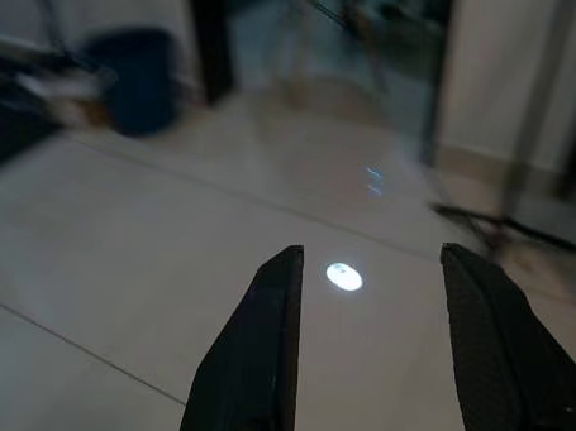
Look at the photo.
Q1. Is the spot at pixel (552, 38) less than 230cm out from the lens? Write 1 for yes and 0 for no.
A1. 1

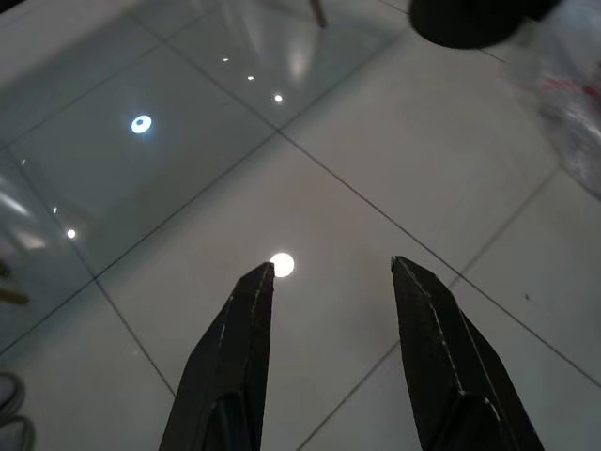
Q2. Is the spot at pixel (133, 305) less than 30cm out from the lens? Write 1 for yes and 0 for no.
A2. 0

